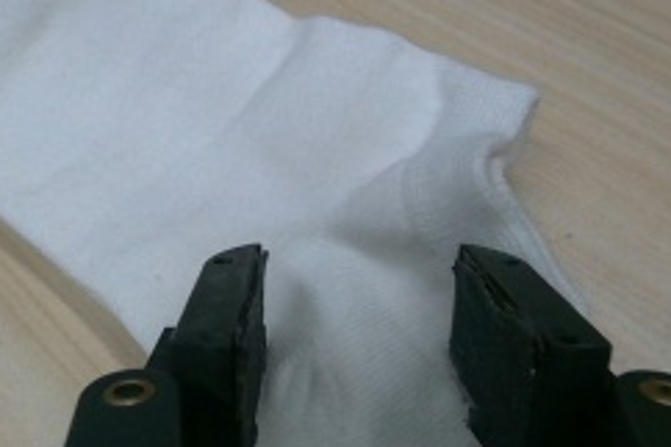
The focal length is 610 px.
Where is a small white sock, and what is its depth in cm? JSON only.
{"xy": [170, 123], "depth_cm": 13.6}
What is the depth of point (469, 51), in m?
0.149
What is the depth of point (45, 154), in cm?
13.5
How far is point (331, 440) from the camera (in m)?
0.091
